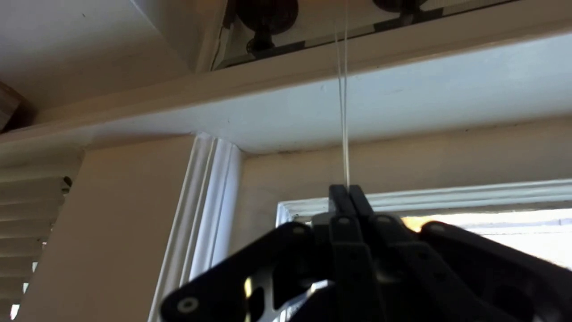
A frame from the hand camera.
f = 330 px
Q: In terms of distance to the camera, which is greater: the spot at pixel (99, 34) or the spot at pixel (81, 165)?
A: The spot at pixel (81, 165), I'd say.
Q: Is the spot at pixel (540, 298) located more distant from the camera compared to the spot at pixel (338, 29)?
A: No.
Q: farther from camera: the spot at pixel (365, 256) or the spot at pixel (299, 78)?
A: Looks like the spot at pixel (299, 78).
Q: The spot at pixel (186, 246) and the spot at pixel (81, 165): distance?
A: roughly 17.2 cm
Q: In this picture, how far from the camera is the spot at pixel (186, 246)?
A: About 24.4 cm from the camera.
